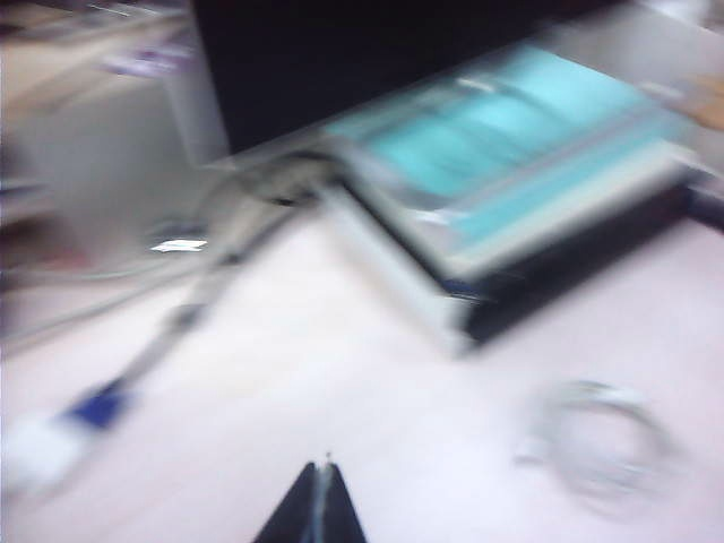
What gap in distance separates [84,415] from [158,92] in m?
0.257

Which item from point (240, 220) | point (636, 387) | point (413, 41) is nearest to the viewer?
point (413, 41)

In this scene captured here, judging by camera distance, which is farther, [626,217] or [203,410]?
[626,217]

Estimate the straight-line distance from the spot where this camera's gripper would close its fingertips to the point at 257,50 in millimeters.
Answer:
234

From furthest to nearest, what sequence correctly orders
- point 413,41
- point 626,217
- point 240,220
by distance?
point 240,220 > point 626,217 > point 413,41

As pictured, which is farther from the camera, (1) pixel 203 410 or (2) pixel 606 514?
(1) pixel 203 410

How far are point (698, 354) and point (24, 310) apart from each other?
564 mm

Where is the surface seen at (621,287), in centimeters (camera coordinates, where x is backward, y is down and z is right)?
(-44.3, 1.3, 21.5)

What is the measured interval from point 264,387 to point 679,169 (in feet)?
1.359

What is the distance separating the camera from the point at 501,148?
1.398 feet

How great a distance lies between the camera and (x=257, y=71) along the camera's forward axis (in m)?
0.272

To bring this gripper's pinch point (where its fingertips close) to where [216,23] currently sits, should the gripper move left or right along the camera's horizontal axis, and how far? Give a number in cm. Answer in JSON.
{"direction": "left", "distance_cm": 6.5}

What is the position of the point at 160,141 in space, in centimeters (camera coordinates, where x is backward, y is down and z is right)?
(-44.7, -11.4, -18.3)

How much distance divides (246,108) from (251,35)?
3.7cm

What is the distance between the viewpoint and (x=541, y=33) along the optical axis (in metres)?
0.374

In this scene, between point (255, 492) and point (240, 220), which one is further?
point (240, 220)

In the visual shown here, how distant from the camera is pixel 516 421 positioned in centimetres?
36.3

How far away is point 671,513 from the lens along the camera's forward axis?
0.316 m

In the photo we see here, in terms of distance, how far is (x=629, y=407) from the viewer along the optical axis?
14.41 inches

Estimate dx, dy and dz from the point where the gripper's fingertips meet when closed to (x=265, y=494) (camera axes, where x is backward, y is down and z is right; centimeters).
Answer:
(-24.2, 10.7, -6.0)

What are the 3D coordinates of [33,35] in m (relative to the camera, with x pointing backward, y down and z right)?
(-0.552, -0.256, -0.364)

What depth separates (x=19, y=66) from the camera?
1.649ft

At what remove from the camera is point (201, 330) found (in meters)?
0.436

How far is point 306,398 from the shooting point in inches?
15.14

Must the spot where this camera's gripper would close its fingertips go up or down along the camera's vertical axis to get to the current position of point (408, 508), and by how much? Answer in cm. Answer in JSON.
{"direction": "down", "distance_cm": 11.1}

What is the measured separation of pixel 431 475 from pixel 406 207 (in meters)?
0.187

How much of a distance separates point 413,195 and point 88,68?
309mm
